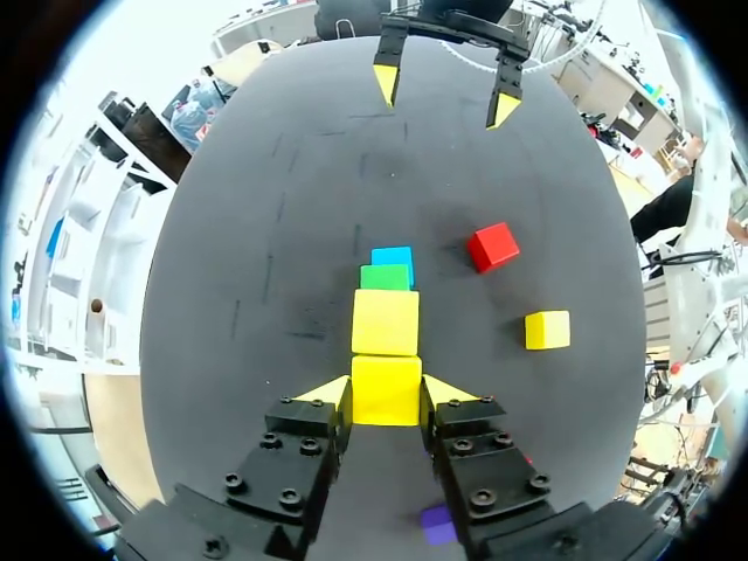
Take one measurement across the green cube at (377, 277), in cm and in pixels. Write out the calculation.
Physical span ≈ 2.9 cm
Endpoints: (360, 277), (408, 277)
Span in pixels = 408 - 360 = 48 px
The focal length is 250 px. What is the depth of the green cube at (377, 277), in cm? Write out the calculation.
Depth = focal length * physical span / span in pixels = 250 * 2.9 / 48 = 15.1 cm
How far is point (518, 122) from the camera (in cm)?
25.6
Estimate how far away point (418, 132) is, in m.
0.251
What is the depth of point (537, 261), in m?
0.209
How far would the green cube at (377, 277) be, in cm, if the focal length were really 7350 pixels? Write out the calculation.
Depth = focal length * physical span / span in pixels = 7350 * 2.9 / 48 = 444.1 cm
